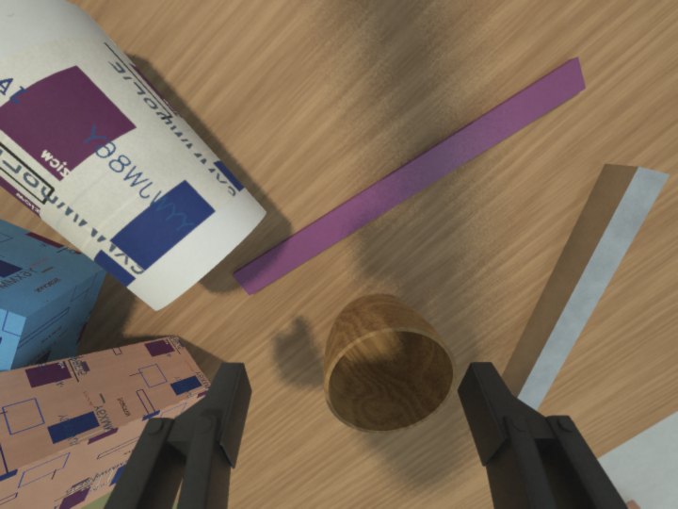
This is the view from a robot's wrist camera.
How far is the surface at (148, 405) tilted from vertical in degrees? 0
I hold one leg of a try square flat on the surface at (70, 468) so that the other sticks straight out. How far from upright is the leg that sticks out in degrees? 49
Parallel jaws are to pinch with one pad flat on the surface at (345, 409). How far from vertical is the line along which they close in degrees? 89
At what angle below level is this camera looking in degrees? 68
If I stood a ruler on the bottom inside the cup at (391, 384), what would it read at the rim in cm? 4.6
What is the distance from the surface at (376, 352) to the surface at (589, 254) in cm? 14.7
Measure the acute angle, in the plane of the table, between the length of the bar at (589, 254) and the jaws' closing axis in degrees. 79
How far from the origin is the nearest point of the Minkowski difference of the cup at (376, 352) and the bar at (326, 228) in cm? 3.8
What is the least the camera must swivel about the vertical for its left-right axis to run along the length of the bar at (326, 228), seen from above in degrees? 32
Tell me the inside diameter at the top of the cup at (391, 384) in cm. 6.8
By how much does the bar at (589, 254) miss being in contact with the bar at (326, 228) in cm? 5.0
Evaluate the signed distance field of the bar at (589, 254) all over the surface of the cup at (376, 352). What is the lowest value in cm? 8.0
